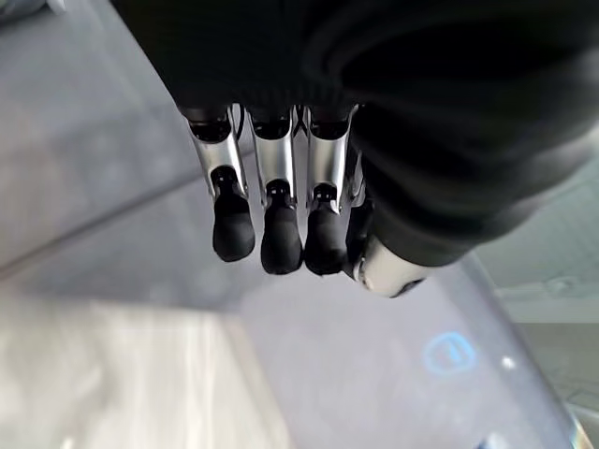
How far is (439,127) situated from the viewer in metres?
0.053

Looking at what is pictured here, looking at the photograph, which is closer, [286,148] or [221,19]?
[221,19]

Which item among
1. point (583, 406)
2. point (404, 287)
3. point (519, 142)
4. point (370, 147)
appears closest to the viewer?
point (519, 142)

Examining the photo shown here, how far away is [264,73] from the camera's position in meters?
0.070

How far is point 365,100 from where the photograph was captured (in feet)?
0.199

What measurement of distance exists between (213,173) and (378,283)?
0.288 ft

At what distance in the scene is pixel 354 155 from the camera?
145mm

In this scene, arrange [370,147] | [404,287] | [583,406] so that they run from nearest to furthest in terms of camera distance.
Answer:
[370,147] < [404,287] < [583,406]

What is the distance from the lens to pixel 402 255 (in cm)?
9.2

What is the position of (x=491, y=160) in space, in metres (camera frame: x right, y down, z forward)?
(0.033, -0.014, 0.052)

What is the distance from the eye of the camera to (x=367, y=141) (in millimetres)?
69

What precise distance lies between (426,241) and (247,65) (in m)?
0.062

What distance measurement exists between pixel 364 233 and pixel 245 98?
0.226 feet

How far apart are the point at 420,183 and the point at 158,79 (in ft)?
1.731

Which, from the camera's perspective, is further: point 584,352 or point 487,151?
point 584,352

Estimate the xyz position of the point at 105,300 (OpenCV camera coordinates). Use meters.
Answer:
(-0.254, 0.075, 0.373)

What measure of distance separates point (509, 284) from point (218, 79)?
1.435 feet

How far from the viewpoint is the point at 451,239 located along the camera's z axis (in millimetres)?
73

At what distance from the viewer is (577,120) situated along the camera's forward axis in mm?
43

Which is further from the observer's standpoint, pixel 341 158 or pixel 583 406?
pixel 583 406

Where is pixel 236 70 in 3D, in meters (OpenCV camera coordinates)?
(-0.017, -0.041, 0.071)

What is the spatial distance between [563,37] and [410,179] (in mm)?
32

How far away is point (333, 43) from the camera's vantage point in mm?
53
